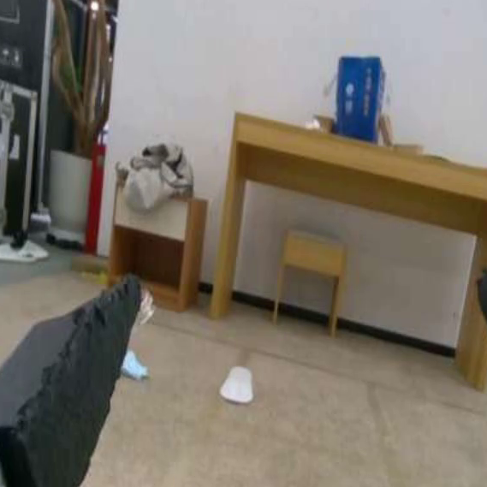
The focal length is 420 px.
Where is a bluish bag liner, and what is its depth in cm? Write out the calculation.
Position in the image: (361, 75)
Endpoints: (336, 97), (381, 99)
Size in the image = √((381 - 336)² + (99 - 97)²) = 45 px
True size ≈ 21.6 cm
Distance = focal length × true size / size in the image = 420 × 21.6 / 45 = 201.6 cm
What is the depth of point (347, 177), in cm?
225.0
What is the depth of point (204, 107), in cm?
247.1
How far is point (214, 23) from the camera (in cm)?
241.3
